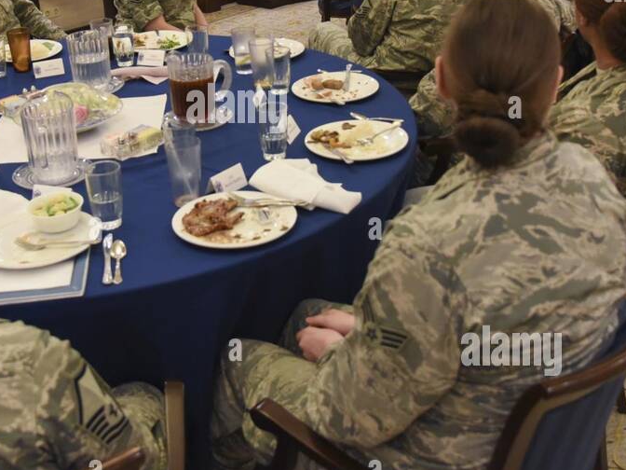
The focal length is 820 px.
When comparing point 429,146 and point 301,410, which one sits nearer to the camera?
point 301,410

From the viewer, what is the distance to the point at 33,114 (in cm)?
189

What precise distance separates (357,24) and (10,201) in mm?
1816

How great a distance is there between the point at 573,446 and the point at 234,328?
2.40 ft

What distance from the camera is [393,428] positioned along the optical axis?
1350 mm

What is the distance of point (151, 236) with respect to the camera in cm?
175

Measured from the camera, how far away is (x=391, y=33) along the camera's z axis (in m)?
3.18

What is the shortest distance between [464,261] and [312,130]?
1.07m

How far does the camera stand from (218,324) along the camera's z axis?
66.8 inches

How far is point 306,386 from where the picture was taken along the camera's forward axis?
5.35 ft

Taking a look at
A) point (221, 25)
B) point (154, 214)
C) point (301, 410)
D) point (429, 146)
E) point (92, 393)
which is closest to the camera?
point (92, 393)

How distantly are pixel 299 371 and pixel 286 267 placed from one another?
0.25 metres

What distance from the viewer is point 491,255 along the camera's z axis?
121cm

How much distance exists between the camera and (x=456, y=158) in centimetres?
270

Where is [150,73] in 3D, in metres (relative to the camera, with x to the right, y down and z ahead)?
(-0.55, -0.55, 2.71)

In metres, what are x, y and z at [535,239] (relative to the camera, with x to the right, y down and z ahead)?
(0.32, 0.00, 1.22)

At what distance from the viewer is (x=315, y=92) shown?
247 centimetres

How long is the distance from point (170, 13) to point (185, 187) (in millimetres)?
2160

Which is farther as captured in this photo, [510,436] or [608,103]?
[608,103]

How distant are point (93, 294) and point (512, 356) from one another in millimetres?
779

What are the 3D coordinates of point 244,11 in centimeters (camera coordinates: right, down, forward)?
(-57, -188, 675)

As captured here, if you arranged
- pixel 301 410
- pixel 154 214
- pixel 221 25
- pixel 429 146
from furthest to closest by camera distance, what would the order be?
pixel 221 25 → pixel 429 146 → pixel 154 214 → pixel 301 410

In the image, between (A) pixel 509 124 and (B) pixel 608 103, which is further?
(B) pixel 608 103
